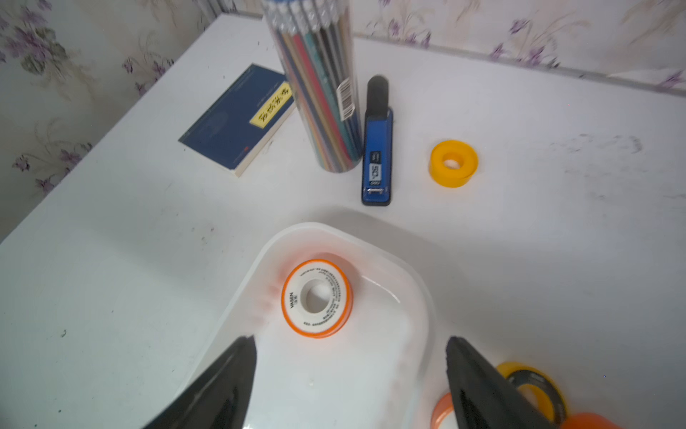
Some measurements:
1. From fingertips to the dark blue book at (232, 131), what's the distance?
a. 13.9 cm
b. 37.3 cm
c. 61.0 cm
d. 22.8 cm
b
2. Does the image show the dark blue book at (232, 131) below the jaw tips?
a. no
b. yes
a
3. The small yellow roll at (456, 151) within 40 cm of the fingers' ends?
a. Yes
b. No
a
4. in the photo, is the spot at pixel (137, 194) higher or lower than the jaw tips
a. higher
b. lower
a
